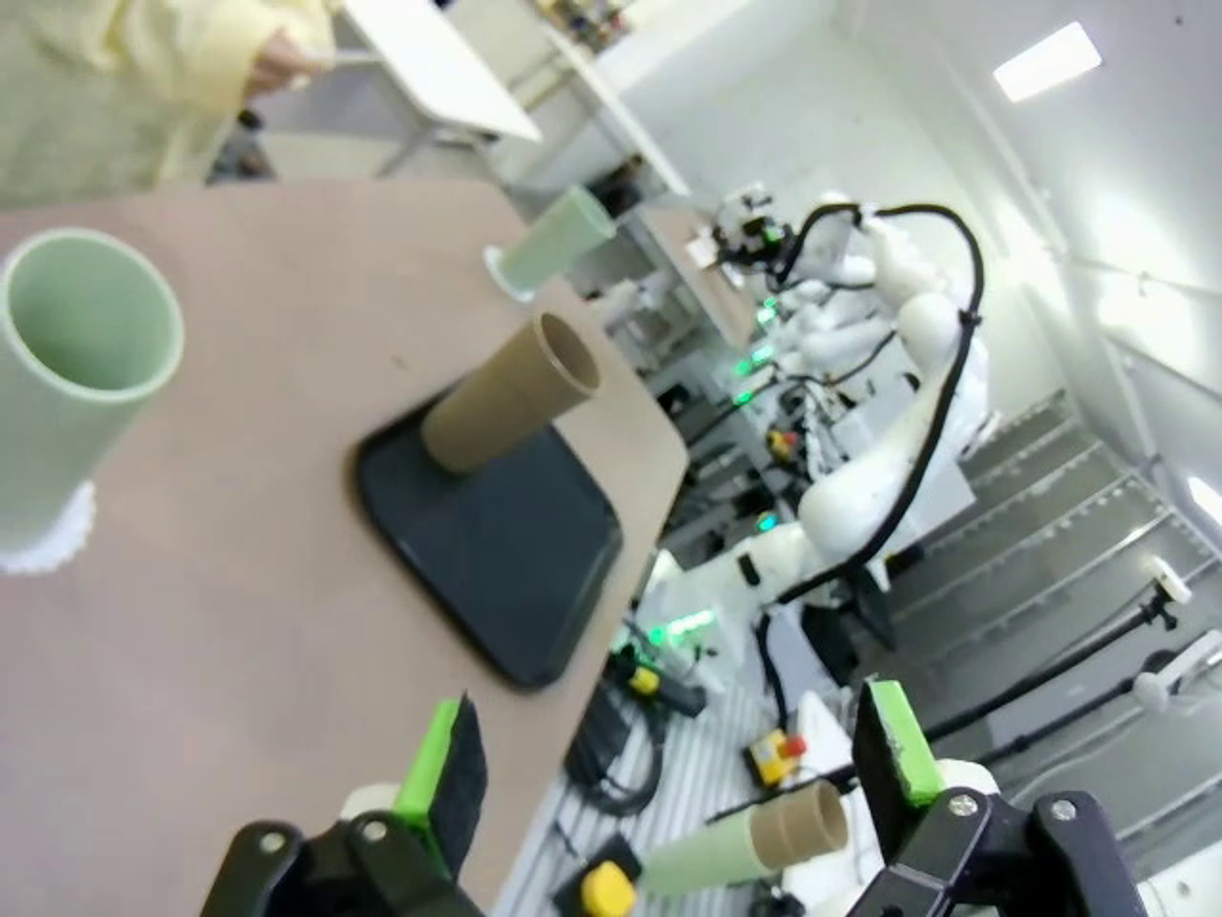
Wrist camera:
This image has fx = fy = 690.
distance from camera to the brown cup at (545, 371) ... 55.1 centimetres
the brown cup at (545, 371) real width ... 7.2 centimetres
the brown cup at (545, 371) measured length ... 17.0 centimetres
